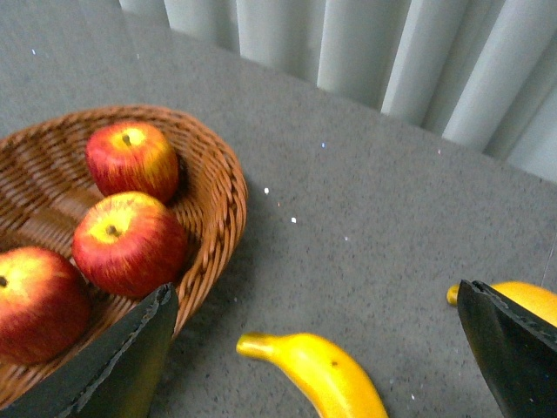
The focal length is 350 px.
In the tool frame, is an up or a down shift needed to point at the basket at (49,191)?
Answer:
down
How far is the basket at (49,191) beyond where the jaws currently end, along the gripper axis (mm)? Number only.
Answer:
206
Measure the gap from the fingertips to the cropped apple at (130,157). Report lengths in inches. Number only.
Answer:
8.5
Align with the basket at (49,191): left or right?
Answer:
left
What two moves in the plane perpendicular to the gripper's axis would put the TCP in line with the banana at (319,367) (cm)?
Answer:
right 1.7, then down 11.9
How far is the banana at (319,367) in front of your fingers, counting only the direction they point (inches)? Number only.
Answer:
2.4
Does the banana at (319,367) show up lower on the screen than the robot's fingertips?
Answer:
yes
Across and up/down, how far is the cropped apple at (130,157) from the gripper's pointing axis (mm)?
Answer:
left 122, then down 26
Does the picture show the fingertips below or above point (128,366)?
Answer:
above
